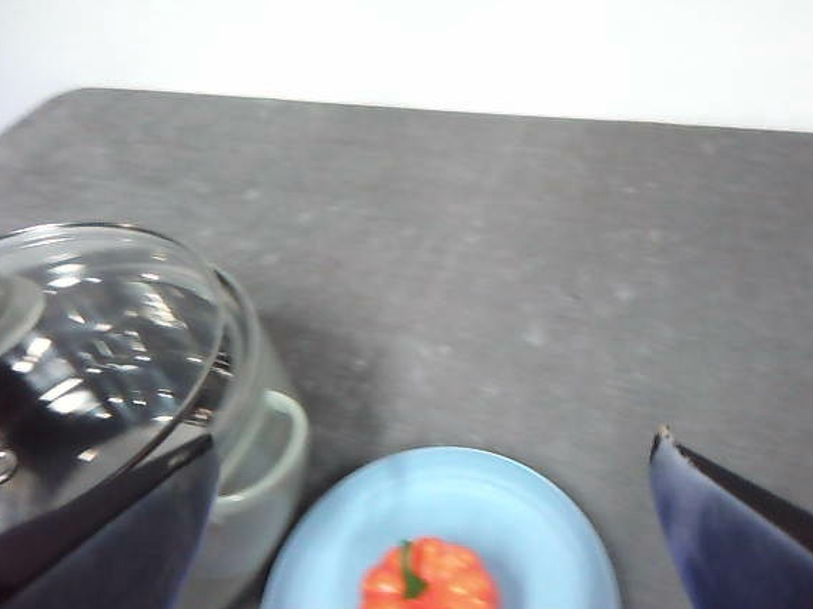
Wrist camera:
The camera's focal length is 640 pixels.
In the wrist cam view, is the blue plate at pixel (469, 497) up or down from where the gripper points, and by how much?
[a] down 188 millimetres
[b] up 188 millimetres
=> [a]
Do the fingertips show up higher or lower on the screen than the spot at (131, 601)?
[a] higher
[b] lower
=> [a]
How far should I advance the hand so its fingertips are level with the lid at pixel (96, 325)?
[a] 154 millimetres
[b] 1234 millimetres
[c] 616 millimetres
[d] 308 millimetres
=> [d]
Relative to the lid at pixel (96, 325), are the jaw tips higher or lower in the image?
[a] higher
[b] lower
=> [b]
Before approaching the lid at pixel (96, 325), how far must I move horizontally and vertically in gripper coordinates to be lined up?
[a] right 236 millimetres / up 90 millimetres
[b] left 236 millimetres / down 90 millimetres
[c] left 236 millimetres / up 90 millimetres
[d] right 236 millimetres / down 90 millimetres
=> [b]
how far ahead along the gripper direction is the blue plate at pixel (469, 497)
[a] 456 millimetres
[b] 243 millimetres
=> [b]
